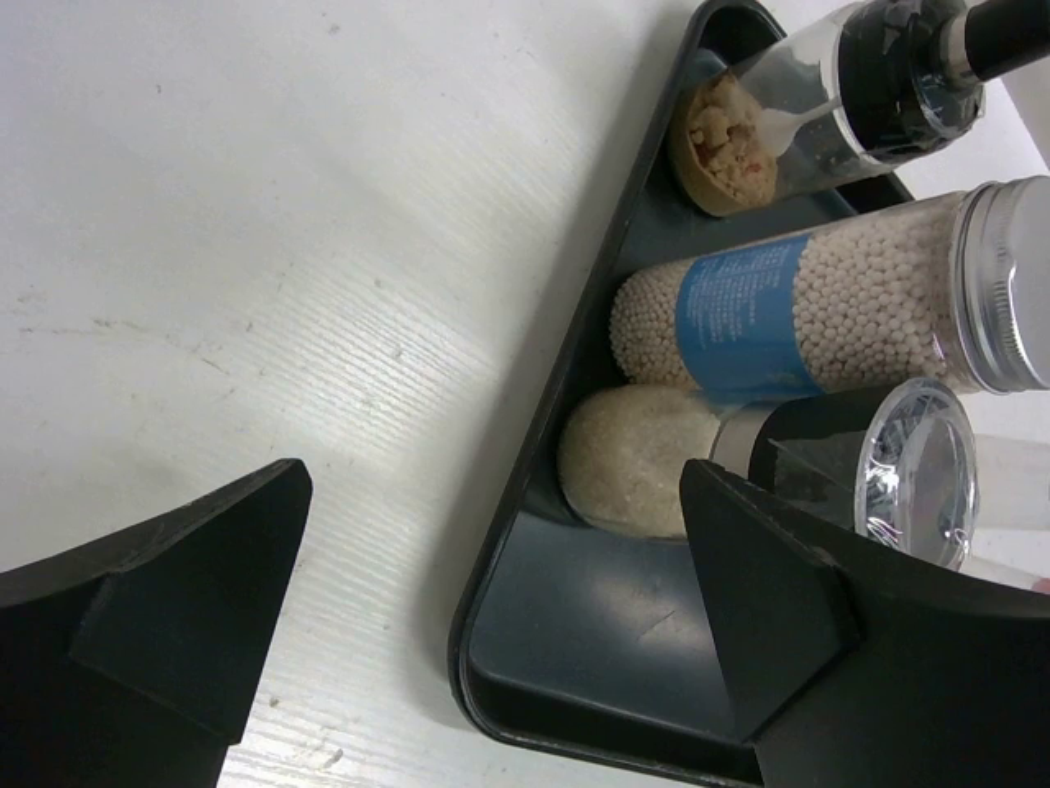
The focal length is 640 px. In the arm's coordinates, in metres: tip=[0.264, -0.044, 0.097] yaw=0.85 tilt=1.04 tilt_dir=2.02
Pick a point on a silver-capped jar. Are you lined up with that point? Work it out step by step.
Silver-capped jar: at (788, 312)
Where the gripper would land if lowered vertically: (360, 459)
Error right in the image ≈ 0.109 m
Error up in the image ≈ 0.048 m
Image right, in the arm's axes = (cos(yaw), sin(yaw)) = (cos(0.85), sin(0.85)) = (0.660, 0.751)
Image up, in the arm's axes = (-sin(yaw), cos(yaw)) = (-0.751, 0.660)
Move = error right × image right + error up × image up = 0.109 × (0.660, 0.751) + 0.048 × (-0.751, 0.660) = (0.036, 0.114) m
New position = tip + move = (0.264, -0.044) + (0.036, 0.114) = (0.300, 0.070) m
Length of the move = √(0.036² + 0.114²) = 0.120 m
Lined up (within 0.02 m)? 0.120 ≥ 0.02, so no
